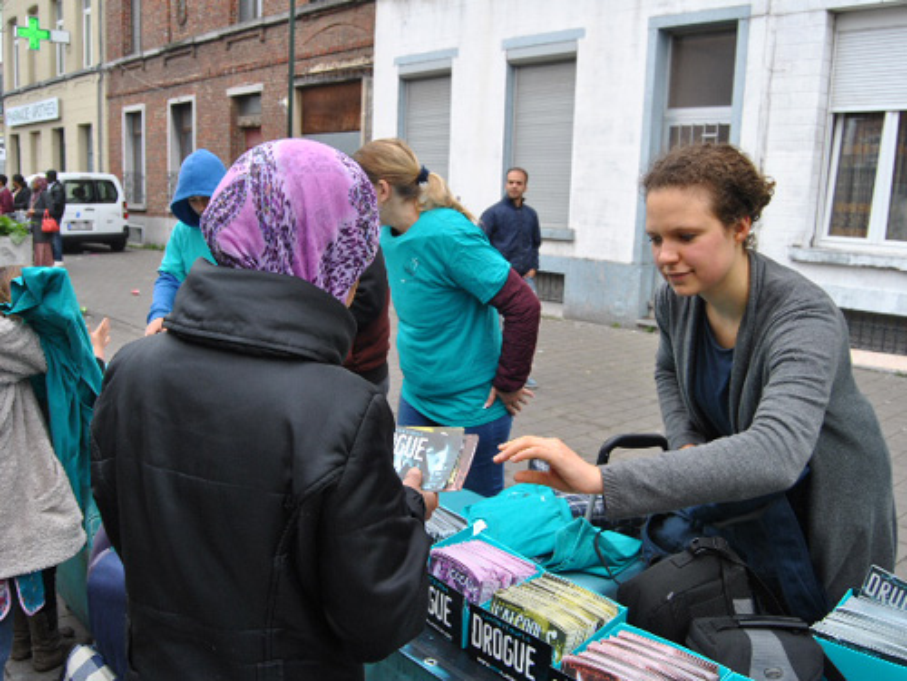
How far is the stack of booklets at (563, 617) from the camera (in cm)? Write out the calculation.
Edge pixels: (489, 604), (621, 613)
True span ~ 28.9 cm
Apparent span = sqrt((621 - 489)**2 + (613 - 604)**2) = 132 px
Focal length ~ 810 px
Distance = focal length * true span / apparent span = 810 * 28.9 / 132 = 177.3 cm
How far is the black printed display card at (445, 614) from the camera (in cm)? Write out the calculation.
Edge pixels: (429, 575), (458, 646)
True span ~ 18.1 cm
Apparent span = sqrt((458 - 429)**2 + (646 - 575)**2) = 77 px
Distance = focal length * true span / apparent span = 810 * 18.1 / 77 = 190.4 cm
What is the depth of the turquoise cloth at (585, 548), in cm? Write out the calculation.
Edge pixels: (541, 562), (638, 562)
True span ~ 25.8 cm
Apparent span = 638 - 541 = 97 px
Distance = focal length * true span / apparent span = 810 * 25.8 / 97 = 215.4 cm
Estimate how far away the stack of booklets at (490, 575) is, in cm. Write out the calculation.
Edge pixels: (429, 558), (537, 570)
True span ~ 25.9 cm
Apparent span = sqrt((537 - 429)**2 + (570 - 558)**2) = 109 px
Distance = focal length * true span / apparent span = 810 * 25.9 / 109 = 192.5 cm
